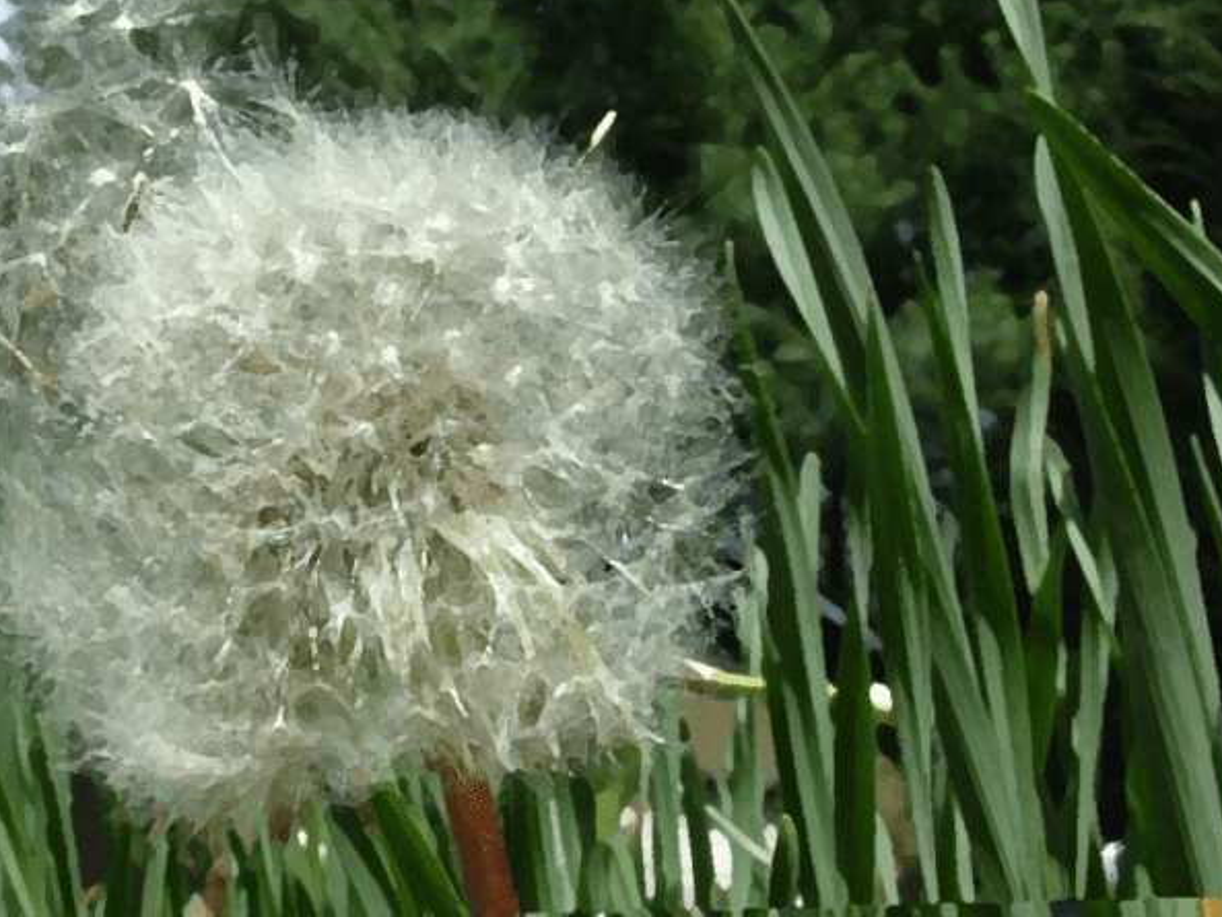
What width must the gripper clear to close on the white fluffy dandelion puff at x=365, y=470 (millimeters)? 43 millimeters
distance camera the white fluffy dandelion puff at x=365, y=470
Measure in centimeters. Roughly 11.3 centimeters.
